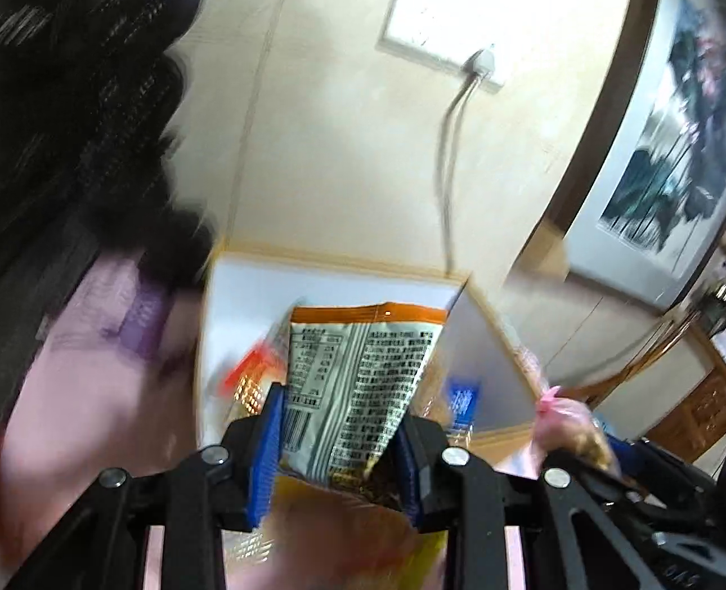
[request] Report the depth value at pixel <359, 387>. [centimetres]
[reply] It's 10.0 centimeters away.
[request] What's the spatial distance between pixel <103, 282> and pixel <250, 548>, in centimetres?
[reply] Approximately 37.6 centimeters.
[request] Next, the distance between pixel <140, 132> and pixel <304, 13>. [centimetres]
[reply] Somewhere around 23.2 centimeters.
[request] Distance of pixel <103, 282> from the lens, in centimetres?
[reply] 36.8 centimeters or so.
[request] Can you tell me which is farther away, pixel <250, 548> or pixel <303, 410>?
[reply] It's pixel <250, 548>.
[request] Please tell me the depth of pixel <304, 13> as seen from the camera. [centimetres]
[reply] Roughly 30.2 centimeters.
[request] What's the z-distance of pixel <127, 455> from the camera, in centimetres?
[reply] Looks like 23.9 centimeters.
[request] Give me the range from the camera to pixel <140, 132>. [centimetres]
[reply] Roughly 29.0 centimeters from the viewpoint.
